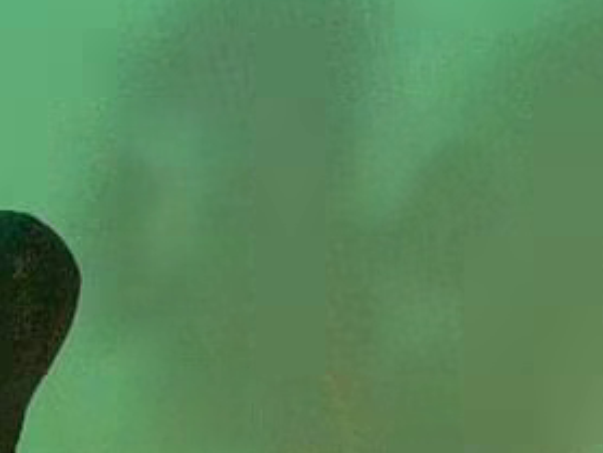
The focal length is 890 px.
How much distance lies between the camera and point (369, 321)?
0.833ft

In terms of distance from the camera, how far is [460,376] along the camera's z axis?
0.271 meters

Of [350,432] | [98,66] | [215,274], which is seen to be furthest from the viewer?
[350,432]

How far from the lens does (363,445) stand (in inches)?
11.30

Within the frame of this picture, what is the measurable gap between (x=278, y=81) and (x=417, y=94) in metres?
0.034

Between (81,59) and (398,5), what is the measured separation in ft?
0.235

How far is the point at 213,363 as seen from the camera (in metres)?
0.257

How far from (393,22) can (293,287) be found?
3.13 inches

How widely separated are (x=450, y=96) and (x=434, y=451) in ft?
0.433

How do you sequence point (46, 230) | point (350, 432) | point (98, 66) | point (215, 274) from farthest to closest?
point (350, 432), point (215, 274), point (98, 66), point (46, 230)

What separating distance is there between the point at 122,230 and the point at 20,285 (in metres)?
0.139

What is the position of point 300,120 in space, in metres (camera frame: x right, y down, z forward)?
(0.000, -0.025, 0.212)

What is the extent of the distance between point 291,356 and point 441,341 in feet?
0.144

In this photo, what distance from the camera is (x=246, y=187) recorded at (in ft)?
0.726

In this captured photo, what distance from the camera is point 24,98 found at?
0.199m

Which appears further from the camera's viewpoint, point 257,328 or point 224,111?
point 257,328

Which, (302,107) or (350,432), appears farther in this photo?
(350,432)

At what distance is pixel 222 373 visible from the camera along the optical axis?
0.260 m

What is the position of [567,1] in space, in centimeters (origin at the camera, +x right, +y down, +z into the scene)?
(6.0, -5.1, 20.2)

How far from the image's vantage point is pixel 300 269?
0.785ft

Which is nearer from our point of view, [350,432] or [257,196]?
[257,196]

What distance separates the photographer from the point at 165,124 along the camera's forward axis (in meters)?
0.208

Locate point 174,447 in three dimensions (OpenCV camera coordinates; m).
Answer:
(-0.040, 0.069, 0.278)
